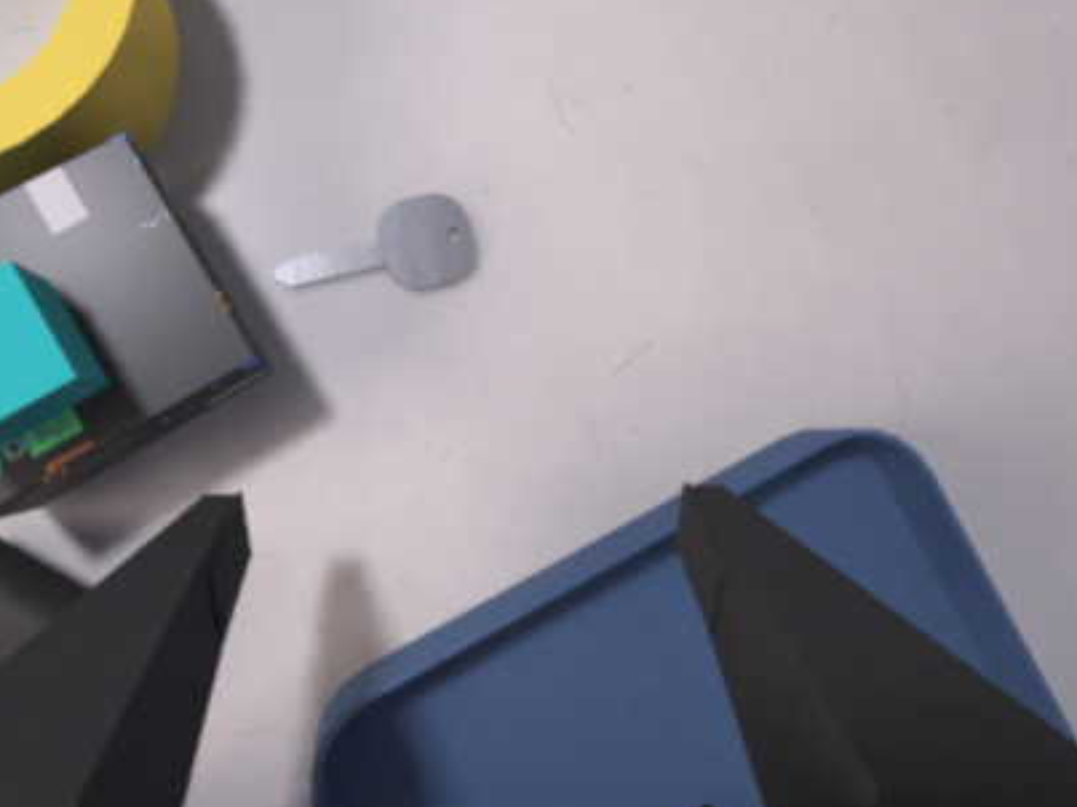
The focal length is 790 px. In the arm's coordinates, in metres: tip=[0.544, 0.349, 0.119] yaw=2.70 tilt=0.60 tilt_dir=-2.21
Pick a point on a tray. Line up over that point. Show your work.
Tray: at (640, 661)
Going straight down, the gripper lands at: (433, 497)
Offset right in the picture ≈ 0.057 m
Offset up in the picture ≈ -0.046 m
Picture right, in the arm's axes = (cos(yaw), sin(yaw)) = (cos(2.70), sin(2.70)) = (-0.904, 0.427)
Picture up, in the arm's axes = (-sin(yaw), cos(yaw)) = (-0.427, -0.904)
Move = offset right × picture right + offset up × picture up = 0.057 × (-0.904, 0.427) + (-0.046) × (-0.427, -0.904) = (-0.032, 0.066) m
New position = tip + move = (0.544, 0.349) + (-0.032, 0.066) = (0.512, 0.415) m
Length of the move = √((-0.032)² + 0.066²) = 0.073 m
Lined up before moving (within 0.02 m)? 0.073 ≥ 0.02, so no
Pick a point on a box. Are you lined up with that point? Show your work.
Box: at (110, 303)
Going straight down, the gripper lands at: (433, 497)
Offset right in the picture ≈ -0.078 m
Offset up in the picture ≈ 0.050 m
Picture right, in the arm's axes = (cos(yaw), sin(yaw)) = (cos(2.70), sin(2.70)) = (-0.904, 0.427)
Picture up, in the arm's axes = (-sin(yaw), cos(yaw)) = (-0.427, -0.904)
Move = offset right × picture right + offset up × picture up = -0.078 × (-0.904, 0.427) + 0.050 × (-0.427, -0.904) = (0.049, -0.079) m
New position = tip + move = (0.544, 0.349) + (0.049, -0.079) = (0.593, 0.270) m
Length of the move = √(0.049² + (-0.079)²) = 0.093 m
Lined up (within 0.02 m)? 0.093 ≥ 0.02, so no
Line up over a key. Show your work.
Key: at (399, 247)
Going straight down, the gripper lands at: (433, 497)
Offset right in the picture ≈ -0.009 m
Offset up in the picture ≈ 0.072 m
Picture right, in the arm's axes = (cos(yaw), sin(yaw)) = (cos(2.70), sin(2.70)) = (-0.904, 0.427)
Picture up, in the arm's axes = (-sin(yaw), cos(yaw)) = (-0.427, -0.904)
Move = offset right × picture right + offset up × picture up = -0.009 × (-0.904, 0.427) + 0.072 × (-0.427, -0.904) = (-0.023, -0.069) m
New position = tip + move = (0.544, 0.349) + (-0.023, -0.069) = (0.521, 0.280) m
Length of the move = √((-0.023)² + (-0.069)²) = 0.073 m
Lined up before moving (within 0.02 m)? 0.073 ≥ 0.02, so no
